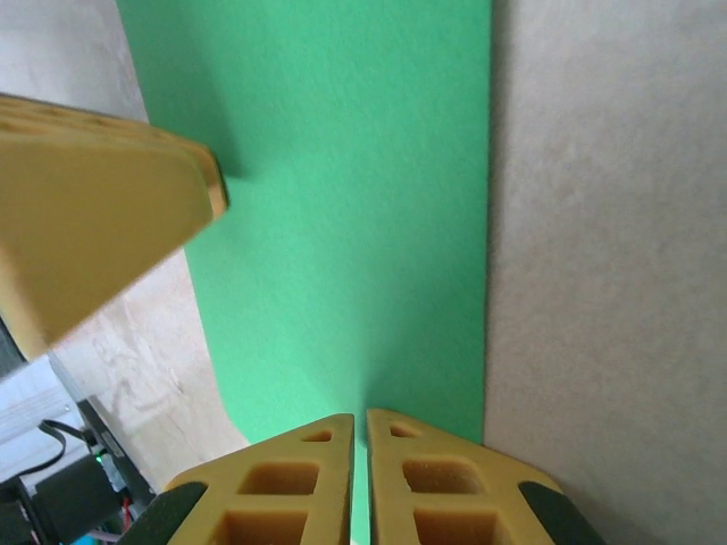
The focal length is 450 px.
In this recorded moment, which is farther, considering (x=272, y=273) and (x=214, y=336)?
(x=214, y=336)

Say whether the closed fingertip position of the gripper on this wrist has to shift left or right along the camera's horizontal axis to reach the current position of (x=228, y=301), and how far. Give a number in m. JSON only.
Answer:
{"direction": "left", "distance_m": 0.036}

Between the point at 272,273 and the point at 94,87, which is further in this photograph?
the point at 94,87

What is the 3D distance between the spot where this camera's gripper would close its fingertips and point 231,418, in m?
0.078

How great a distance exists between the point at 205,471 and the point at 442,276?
0.046 m

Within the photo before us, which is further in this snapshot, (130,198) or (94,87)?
(94,87)

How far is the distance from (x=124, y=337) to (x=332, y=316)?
0.625 feet

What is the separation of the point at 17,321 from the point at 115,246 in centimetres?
1.8

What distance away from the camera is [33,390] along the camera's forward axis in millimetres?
650

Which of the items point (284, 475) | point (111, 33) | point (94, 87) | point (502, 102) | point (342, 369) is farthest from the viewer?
point (94, 87)

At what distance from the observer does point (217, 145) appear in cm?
9.7

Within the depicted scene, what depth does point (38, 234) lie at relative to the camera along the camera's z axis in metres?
0.065

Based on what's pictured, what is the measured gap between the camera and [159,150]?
0.079 meters

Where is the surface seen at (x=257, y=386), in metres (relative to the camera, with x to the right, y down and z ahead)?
(-0.029, 0.033, 0.127)

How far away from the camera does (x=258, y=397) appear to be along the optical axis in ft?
0.424

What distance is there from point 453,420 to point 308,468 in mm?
25

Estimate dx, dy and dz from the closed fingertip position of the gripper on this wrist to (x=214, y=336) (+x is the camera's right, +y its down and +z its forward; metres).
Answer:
(-0.046, -0.013, 0.043)

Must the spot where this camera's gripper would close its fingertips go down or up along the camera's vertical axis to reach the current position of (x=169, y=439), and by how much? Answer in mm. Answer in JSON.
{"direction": "down", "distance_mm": 61}

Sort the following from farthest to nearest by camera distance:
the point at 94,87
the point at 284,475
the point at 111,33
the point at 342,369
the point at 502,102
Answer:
1. the point at 94,87
2. the point at 111,33
3. the point at 342,369
4. the point at 284,475
5. the point at 502,102

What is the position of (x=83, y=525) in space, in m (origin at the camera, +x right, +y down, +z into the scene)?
(-0.240, 0.221, 0.384)

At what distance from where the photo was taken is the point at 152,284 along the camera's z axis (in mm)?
168

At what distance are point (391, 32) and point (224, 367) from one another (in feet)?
0.373

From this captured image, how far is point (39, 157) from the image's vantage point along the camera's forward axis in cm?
6.4

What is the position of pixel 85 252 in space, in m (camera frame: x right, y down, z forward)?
(-0.044, -0.003, 0.071)

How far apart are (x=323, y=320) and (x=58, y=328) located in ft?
0.150

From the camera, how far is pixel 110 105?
0.439 ft

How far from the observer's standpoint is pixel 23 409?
64.6cm
